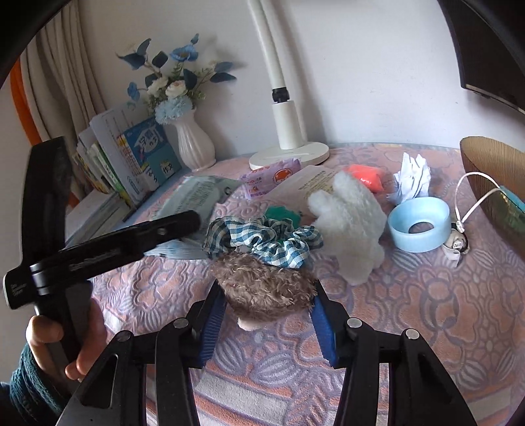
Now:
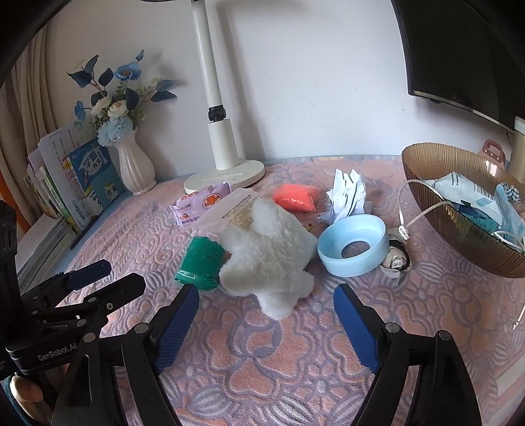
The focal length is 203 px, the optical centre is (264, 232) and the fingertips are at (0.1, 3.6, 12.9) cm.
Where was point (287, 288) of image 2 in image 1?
[368, 253]
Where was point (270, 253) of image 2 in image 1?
[356, 217]
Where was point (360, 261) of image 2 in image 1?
[427, 237]
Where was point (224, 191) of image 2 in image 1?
[295, 168]
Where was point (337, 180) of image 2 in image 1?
[404, 163]
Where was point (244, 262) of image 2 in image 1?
[334, 222]
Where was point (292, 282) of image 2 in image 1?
[372, 248]
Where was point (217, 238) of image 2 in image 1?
[295, 207]
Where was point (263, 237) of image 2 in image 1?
[348, 203]
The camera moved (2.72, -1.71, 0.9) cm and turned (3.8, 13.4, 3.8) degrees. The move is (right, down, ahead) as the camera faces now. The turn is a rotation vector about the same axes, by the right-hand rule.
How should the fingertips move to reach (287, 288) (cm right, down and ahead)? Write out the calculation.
Match in image 1: (368, 253)
Lens distortion: too large to triangulate
Depth ≈ 14.1 cm
Right of the camera = (x - centre x) * depth / focal length = (287 - 264) * 14.1 / 203 = 1.6 cm
Down from the camera = (y - centre y) * depth / focal length = (288 - 232) * 14.1 / 203 = 3.9 cm
From the fingertips = (right, down, depth) - fingertips = (1.6, 3.9, 14.1) - (0.1, 3.6, 12.9) = (1.5, 0.3, 1.2) cm
Between the fingers? maybe
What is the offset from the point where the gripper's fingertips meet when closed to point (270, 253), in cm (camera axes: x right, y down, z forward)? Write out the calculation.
Match in image 1: (356, 217)
Lens distortion: too large to triangulate
Depth ≈ 14.1 cm
Right of the camera = (x - centre x) * depth / focal length = (270 - 264) * 14.1 / 203 = 0.4 cm
Down from the camera = (y - centre y) * depth / focal length = (253 - 232) * 14.1 / 203 = 1.5 cm
From the fingertips = (right, down, depth) - fingertips = (0.4, 1.5, 14.1) - (0.1, 3.6, 12.9) = (0.3, -2.1, 1.2) cm
Between the fingers? no
